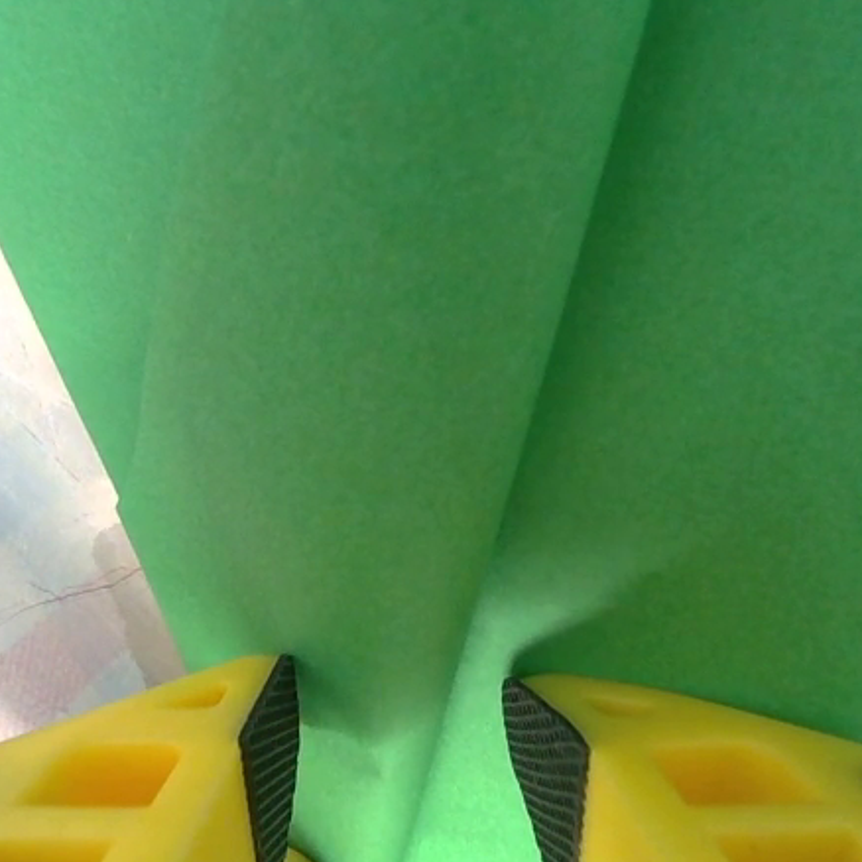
* **fingertip-to-green sheet at (302,184) distance:** 61 millimetres
